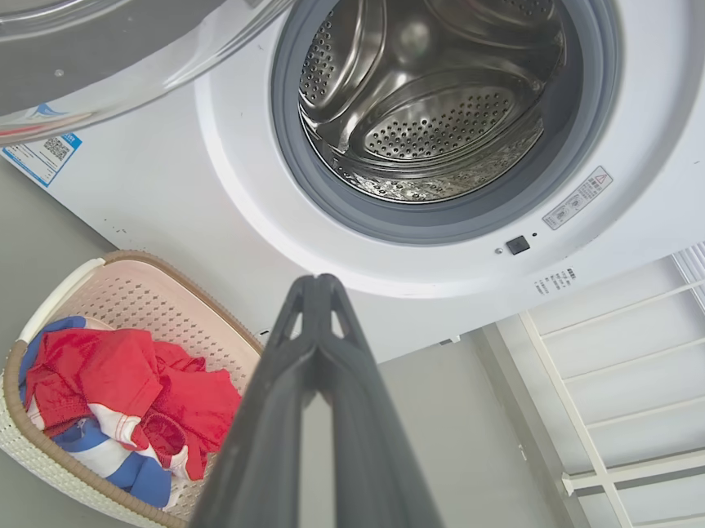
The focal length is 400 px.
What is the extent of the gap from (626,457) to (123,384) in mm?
2123

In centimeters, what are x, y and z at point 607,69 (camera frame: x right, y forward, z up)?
(23.9, 38.6, 18.3)

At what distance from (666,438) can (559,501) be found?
51.4cm

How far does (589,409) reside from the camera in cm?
189.5

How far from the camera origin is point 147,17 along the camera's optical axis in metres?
0.253

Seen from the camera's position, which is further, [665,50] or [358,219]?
[358,219]

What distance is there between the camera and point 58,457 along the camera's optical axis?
0.309 meters

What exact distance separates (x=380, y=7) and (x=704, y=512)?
7.113 ft

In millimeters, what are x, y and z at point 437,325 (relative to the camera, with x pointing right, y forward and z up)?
(123, 602, -91)

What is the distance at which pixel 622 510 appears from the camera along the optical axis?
69.62 inches

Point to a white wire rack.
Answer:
(685, 405)

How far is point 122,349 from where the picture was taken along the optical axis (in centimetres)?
43.0

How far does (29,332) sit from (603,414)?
2.175 meters

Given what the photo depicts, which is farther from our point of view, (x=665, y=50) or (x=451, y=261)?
(x=451, y=261)

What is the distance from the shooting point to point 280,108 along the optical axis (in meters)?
0.436

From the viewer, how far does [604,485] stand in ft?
5.974

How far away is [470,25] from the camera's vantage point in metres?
0.673

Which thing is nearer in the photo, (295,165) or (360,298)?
(295,165)
